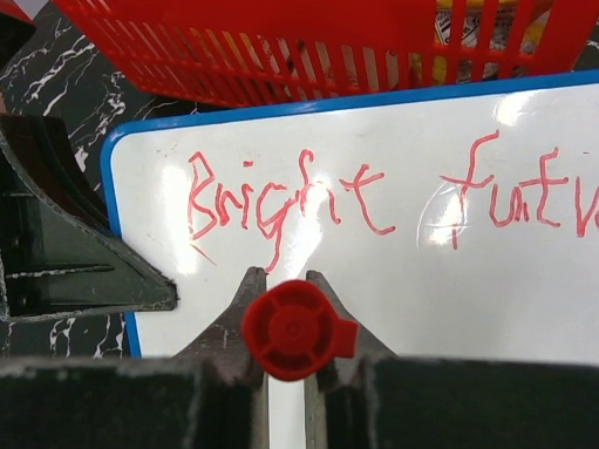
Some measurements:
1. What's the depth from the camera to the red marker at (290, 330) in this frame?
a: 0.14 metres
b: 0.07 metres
b
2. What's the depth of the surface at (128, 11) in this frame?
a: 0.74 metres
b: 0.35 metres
b
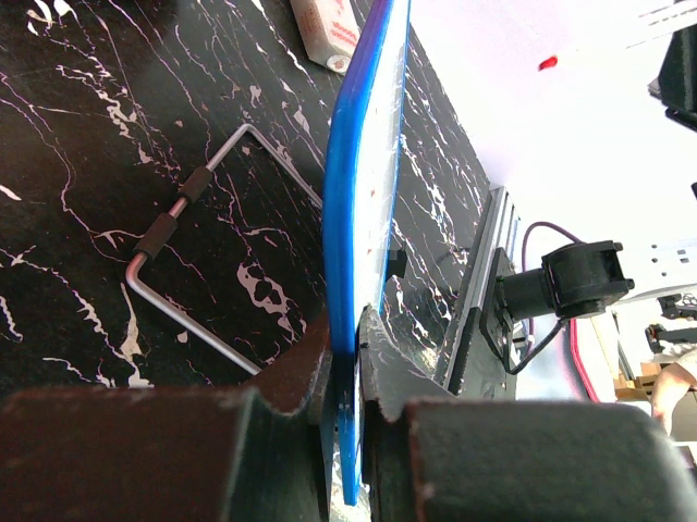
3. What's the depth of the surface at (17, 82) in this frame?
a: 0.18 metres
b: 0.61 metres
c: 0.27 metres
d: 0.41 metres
a
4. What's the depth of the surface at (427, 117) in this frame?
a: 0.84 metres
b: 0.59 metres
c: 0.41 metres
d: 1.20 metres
b
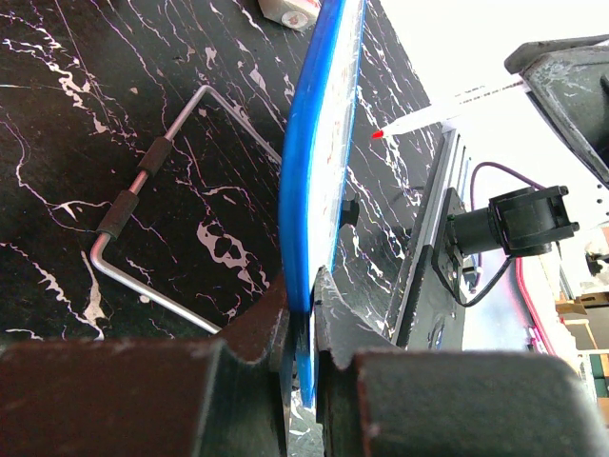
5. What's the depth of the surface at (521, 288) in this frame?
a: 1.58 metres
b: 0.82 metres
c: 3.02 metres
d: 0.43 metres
b
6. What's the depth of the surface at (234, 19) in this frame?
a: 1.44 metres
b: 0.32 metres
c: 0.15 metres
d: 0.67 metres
b
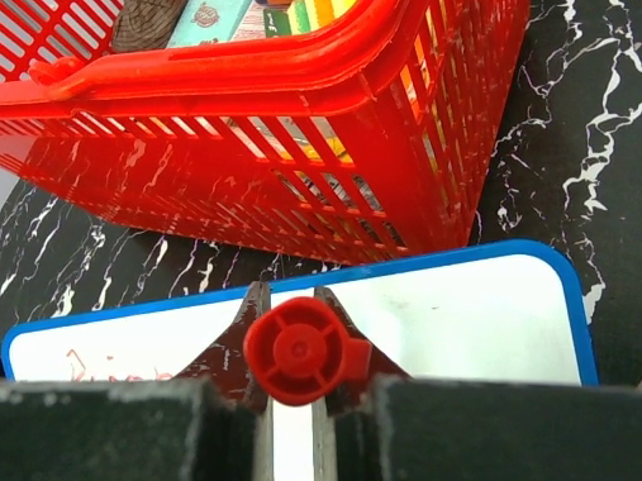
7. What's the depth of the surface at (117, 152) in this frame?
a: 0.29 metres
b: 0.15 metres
a
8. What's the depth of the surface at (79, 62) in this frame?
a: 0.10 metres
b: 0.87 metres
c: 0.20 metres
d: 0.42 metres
c
